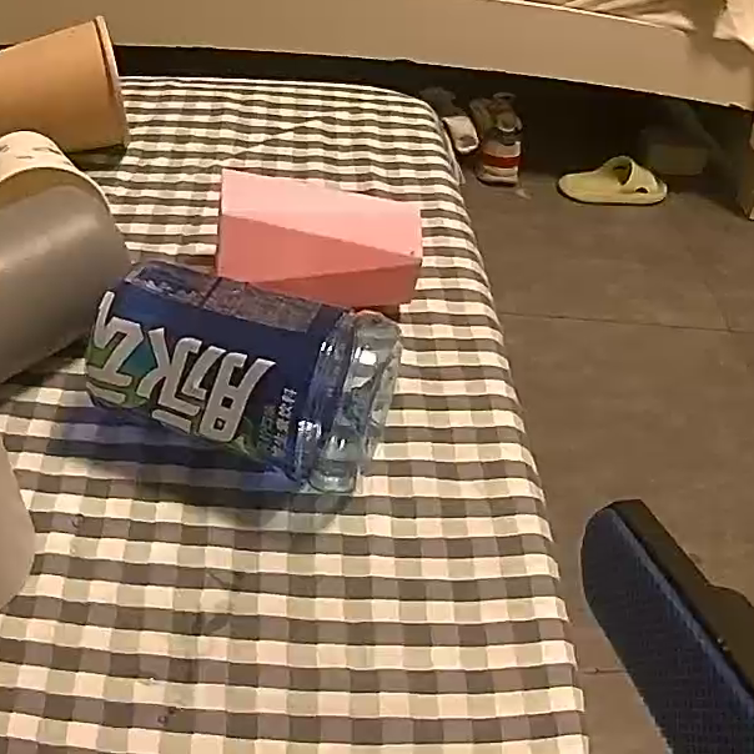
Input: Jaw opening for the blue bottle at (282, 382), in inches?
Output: around 2.4 inches
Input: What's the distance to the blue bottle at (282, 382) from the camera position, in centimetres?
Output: around 26.2 centimetres
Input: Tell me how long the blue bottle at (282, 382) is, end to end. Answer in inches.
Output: around 4.4 inches
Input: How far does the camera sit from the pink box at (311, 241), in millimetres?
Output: around 348 millimetres
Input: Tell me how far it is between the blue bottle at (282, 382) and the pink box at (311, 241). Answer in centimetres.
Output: around 10.1 centimetres
